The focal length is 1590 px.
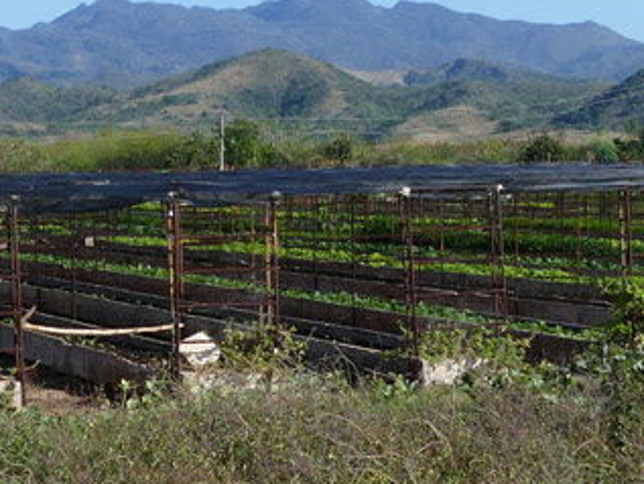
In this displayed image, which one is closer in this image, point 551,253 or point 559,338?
point 559,338

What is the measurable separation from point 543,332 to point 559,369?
379 cm

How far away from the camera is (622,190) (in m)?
16.1

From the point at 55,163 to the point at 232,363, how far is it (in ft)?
152

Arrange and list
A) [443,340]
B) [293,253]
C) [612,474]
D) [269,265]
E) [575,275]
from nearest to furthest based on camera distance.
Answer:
1. [612,474]
2. [443,340]
3. [269,265]
4. [575,275]
5. [293,253]

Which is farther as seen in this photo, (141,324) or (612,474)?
(141,324)

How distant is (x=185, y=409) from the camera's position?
26.9ft

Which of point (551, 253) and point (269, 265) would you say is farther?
point (551, 253)

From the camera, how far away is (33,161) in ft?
187

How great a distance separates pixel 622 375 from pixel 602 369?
0.52 metres

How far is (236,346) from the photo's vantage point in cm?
1314

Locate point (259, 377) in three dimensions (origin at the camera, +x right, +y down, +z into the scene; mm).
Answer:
(-400, 845, 9931)

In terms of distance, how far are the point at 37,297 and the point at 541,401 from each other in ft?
44.6

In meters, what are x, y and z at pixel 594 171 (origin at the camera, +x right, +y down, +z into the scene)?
(3.30, -0.85, 19.64)

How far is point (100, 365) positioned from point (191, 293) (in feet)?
19.0

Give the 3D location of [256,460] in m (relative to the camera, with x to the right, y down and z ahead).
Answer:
(-0.30, 0.99, 7.21)

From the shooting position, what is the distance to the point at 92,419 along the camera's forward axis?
8323 mm

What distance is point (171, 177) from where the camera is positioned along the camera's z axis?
1907 centimetres

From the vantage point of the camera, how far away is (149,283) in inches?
837

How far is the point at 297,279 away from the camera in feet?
72.8

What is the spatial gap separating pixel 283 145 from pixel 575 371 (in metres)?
45.8

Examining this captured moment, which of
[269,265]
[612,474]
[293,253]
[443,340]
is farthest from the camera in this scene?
[293,253]

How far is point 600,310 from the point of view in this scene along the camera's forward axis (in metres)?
17.5
